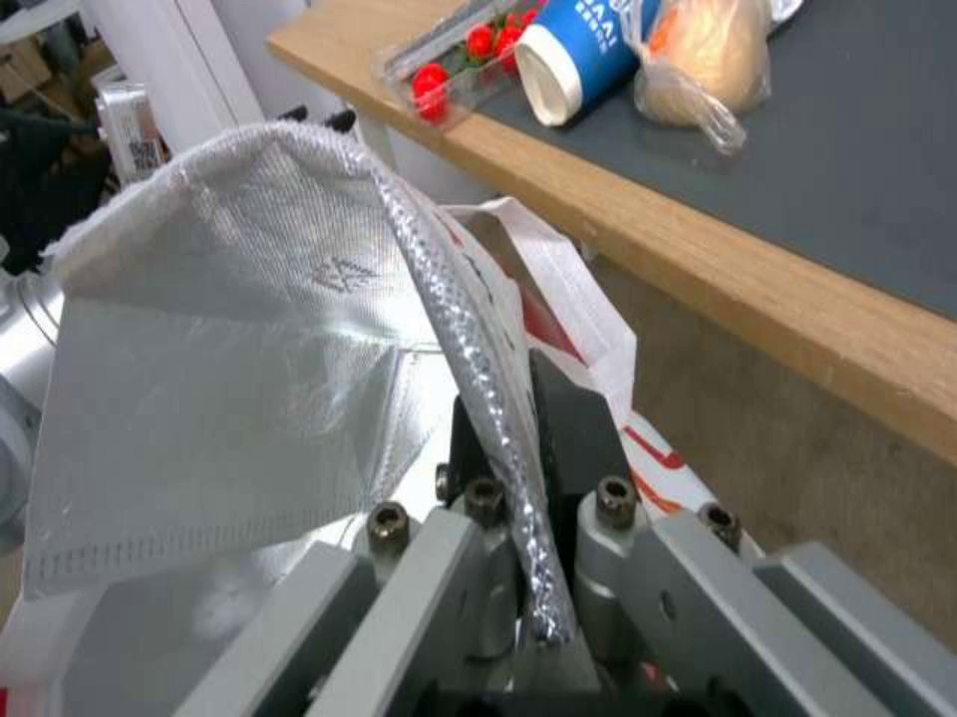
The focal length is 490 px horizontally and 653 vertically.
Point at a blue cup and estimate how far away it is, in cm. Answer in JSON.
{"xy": [573, 53], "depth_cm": 33.9}
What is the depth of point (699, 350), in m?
1.116
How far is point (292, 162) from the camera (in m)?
0.134
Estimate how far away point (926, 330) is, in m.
0.206
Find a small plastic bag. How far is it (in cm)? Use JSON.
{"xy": [703, 76], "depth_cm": 30.4}
